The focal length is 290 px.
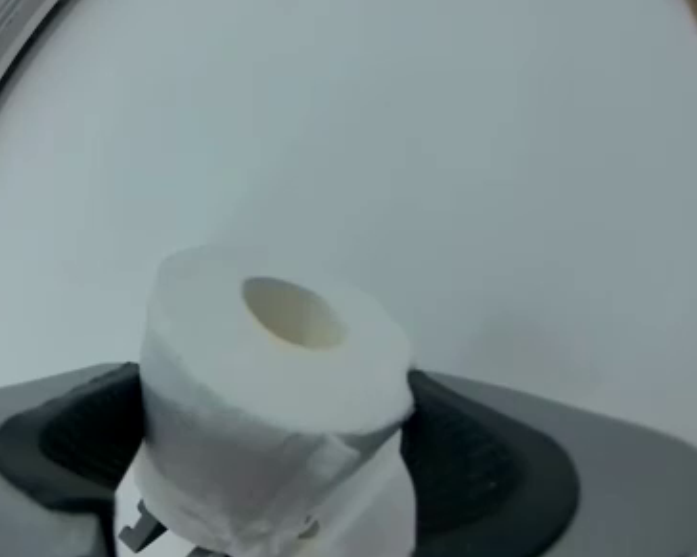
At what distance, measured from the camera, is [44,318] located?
29.2cm

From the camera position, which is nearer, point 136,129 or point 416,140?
point 416,140

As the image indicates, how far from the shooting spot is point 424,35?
281mm

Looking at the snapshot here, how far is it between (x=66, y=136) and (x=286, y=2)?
499 mm

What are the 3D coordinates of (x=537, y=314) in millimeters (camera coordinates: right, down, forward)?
(158, 33, 235)

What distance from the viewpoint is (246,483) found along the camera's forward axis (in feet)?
0.219

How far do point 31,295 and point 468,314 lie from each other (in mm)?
614

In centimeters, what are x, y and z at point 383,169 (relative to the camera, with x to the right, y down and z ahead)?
(3.6, -10.2, 26.6)

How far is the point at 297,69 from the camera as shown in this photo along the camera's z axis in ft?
0.967

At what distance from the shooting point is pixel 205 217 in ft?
0.920

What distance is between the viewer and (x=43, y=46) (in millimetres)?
476

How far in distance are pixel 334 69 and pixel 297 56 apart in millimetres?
61

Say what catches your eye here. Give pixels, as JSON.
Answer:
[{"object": "new roll", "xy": [274, 349]}]

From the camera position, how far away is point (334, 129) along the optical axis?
0.277m

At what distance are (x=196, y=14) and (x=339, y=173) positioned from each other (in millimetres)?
465

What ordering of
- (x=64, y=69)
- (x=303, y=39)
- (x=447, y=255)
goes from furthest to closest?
(x=64, y=69), (x=303, y=39), (x=447, y=255)

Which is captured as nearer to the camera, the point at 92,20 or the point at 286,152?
the point at 286,152

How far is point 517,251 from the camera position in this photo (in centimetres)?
24.3
